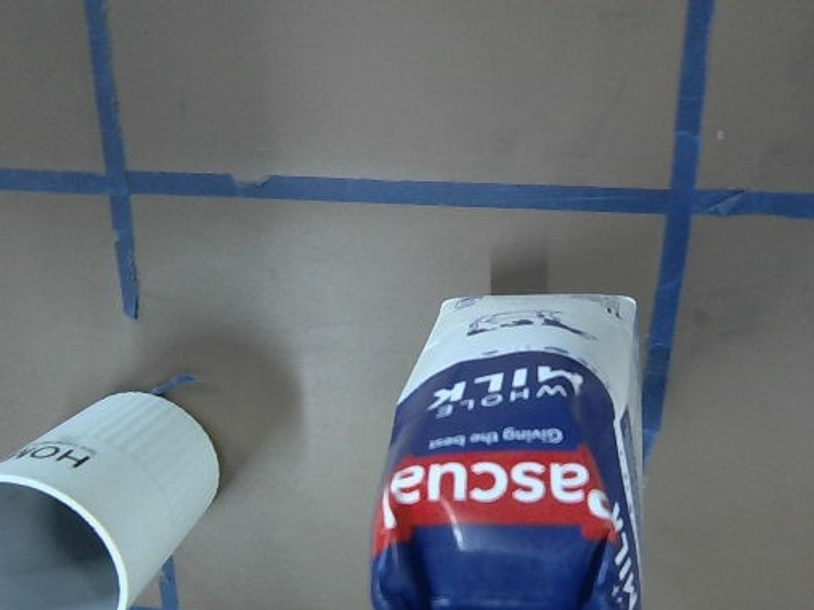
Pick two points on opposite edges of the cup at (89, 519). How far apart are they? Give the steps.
True span: about 7.4 cm
Edge pixels: (7, 458), (156, 570)
Span in pixels = sqrt((156 - 7)^2 + (570 - 458)^2) = 186 px
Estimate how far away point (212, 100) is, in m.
0.315
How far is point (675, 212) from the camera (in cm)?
30.5
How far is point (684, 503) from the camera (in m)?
0.350
